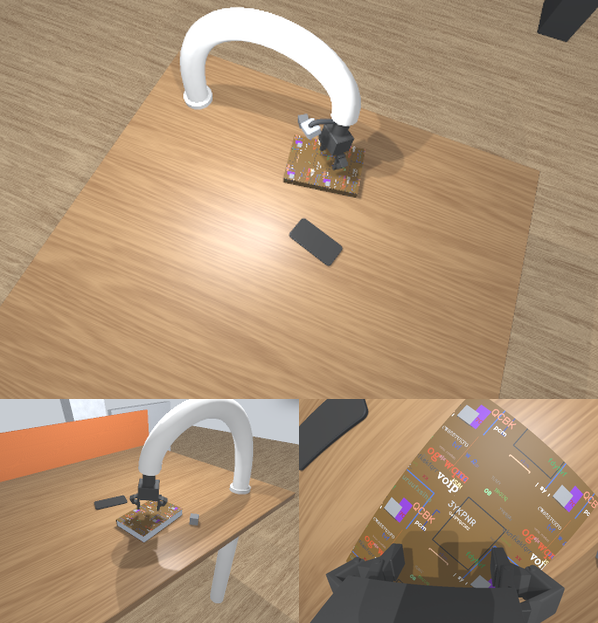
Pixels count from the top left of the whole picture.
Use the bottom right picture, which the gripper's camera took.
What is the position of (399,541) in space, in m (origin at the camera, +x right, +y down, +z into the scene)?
(-0.046, 0.029, 0.180)

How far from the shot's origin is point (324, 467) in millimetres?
226

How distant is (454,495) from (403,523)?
0.053m

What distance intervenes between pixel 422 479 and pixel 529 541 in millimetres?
106

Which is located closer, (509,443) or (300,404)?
(509,443)

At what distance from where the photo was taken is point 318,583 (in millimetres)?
254

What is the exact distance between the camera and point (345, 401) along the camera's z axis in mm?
201

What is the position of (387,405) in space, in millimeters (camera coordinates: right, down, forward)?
(-71, -121, 199)

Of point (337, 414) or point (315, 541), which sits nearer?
point (337, 414)

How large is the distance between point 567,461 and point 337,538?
284 millimetres

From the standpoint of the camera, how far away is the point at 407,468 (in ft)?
0.560

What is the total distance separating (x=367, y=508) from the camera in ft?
0.713

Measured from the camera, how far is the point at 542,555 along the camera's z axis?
0.155 metres

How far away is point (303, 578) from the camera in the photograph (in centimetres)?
26.2

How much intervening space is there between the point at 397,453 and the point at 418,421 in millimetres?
41

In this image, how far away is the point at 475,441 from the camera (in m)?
0.156
